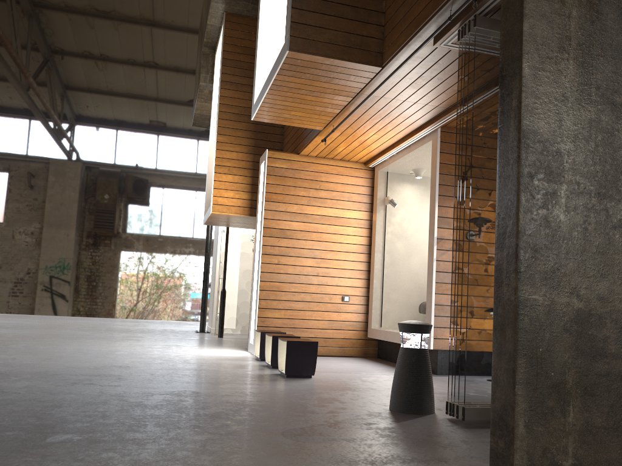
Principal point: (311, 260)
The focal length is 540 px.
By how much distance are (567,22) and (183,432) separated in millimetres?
2803

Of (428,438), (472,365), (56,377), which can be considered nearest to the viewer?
(428,438)

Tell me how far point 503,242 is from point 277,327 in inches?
240

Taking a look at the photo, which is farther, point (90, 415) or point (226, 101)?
point (226, 101)

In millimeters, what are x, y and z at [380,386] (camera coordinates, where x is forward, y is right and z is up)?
(5356, 692, -1265)

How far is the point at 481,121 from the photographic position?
396cm

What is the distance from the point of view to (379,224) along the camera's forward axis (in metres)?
8.35

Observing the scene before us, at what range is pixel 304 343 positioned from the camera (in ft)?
18.6

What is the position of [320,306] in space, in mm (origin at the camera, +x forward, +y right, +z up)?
(8195, 143, -714)

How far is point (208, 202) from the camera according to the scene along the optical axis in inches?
412

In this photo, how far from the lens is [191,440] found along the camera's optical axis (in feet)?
9.70

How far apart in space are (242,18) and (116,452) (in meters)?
8.48

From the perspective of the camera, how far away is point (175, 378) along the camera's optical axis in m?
5.15

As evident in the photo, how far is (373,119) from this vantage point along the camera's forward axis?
257 inches

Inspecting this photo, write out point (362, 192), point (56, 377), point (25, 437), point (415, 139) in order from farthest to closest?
point (362, 192) > point (415, 139) > point (56, 377) > point (25, 437)

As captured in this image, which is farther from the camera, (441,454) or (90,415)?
(90,415)

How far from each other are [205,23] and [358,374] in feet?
25.6

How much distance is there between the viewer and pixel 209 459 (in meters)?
2.62

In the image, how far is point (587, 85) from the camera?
2167 millimetres

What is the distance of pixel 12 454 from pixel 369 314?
622 centimetres

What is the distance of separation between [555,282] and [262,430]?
197 cm

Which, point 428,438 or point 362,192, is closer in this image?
point 428,438

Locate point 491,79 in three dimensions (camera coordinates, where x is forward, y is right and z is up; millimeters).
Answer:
(4006, 1346, 1342)
